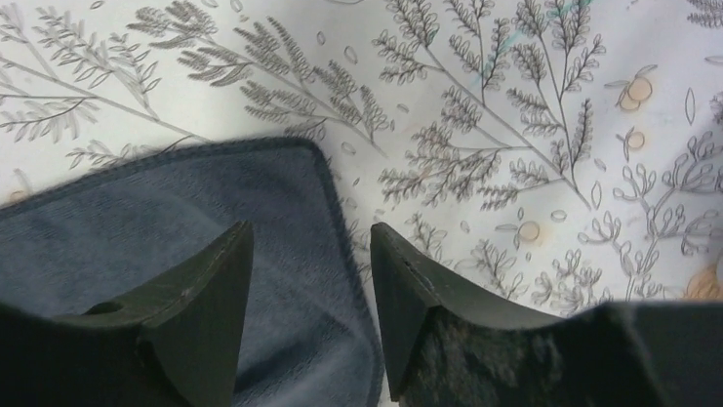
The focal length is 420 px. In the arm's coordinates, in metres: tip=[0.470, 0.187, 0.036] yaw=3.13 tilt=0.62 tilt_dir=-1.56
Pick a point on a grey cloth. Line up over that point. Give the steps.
Grey cloth: pixel (60, 251)
Spot straight below the gripper: (313, 199)
Offset right in the picture ≈ -0.115 m
Offset up in the picture ≈ -0.025 m
Picture right, in the arm's axes = (cos(yaw), sin(yaw)) = (cos(3.13), sin(3.13)) = (-1.000, 0.012)
Picture up, in the arm's axes = (-sin(yaw), cos(yaw)) = (-0.012, -1.000)
Move = offset right · picture right + offset up · picture up = -0.115 · (-1.000, 0.012) + (-0.025) · (-0.012, -1.000) = (0.115, 0.024) m
New position = tip + move = (0.470, 0.187) + (0.115, 0.024) = (0.585, 0.211) m
Distance to move = √(0.115² + 0.024²) = 0.117 m
Lined up before moving (within 0.02 m)? 0.117 ≥ 0.02, so no
